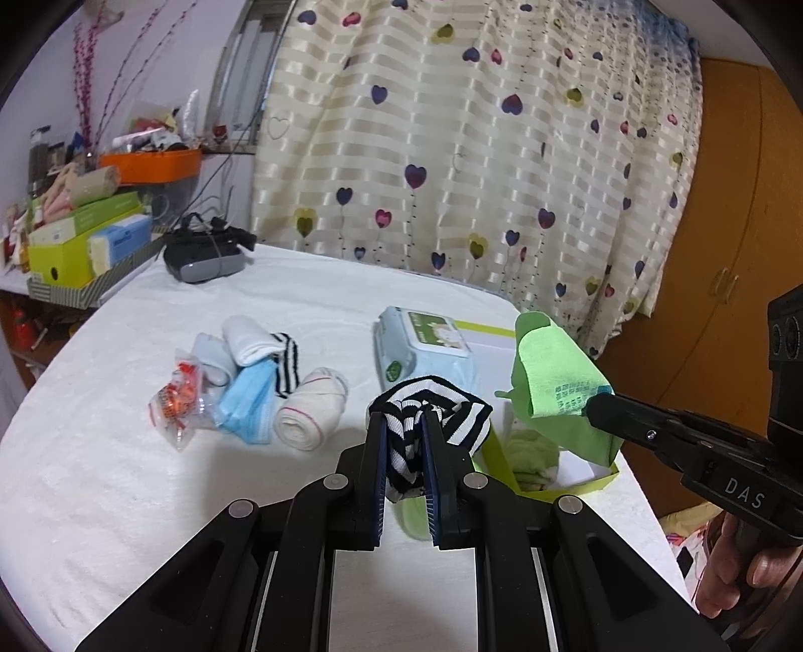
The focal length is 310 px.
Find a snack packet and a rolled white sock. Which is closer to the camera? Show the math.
Snack packet: at (175, 401), depth ≈ 19.6 cm
Rolled white sock: at (311, 414), depth ≈ 23.4 cm
Comparison: 19.6 < 23.4
Closer to the camera: snack packet
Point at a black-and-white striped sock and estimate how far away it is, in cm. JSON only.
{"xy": [432, 401], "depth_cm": 13.8}
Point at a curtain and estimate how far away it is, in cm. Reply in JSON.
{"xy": [477, 151], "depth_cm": 66.4}
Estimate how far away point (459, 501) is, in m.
0.074
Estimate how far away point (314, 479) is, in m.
0.228
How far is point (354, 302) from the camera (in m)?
0.486
